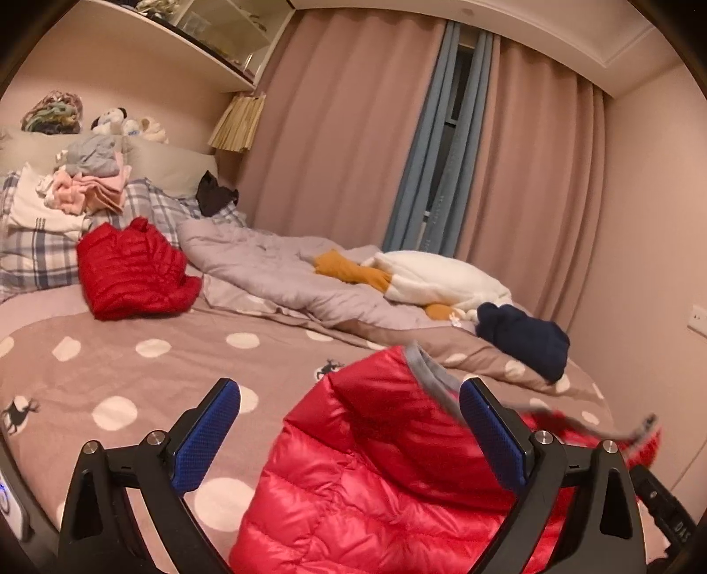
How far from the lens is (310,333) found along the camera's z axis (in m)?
0.61

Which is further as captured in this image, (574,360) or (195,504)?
(574,360)

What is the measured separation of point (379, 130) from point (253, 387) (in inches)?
55.28

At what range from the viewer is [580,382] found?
1.913ft

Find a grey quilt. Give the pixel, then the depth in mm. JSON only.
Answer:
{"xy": [264, 264], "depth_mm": 863}

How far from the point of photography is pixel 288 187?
1.42m

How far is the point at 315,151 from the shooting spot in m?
1.34

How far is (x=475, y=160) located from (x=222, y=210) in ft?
4.26

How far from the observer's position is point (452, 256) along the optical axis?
4.306ft

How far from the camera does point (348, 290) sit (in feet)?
2.35

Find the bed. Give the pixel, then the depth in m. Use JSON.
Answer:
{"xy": [132, 366], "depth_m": 0.307}

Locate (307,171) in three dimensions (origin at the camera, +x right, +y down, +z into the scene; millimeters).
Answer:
(-254, -728, 1381)

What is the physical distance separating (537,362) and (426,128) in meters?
1.25

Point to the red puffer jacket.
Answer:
(353, 476)

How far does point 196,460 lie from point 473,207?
143.5cm

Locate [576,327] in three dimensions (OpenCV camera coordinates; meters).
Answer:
(1.242, 0.138, 1.140)

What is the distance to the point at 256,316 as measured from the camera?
0.61 m

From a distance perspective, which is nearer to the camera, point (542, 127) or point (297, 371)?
point (297, 371)

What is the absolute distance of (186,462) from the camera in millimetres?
58
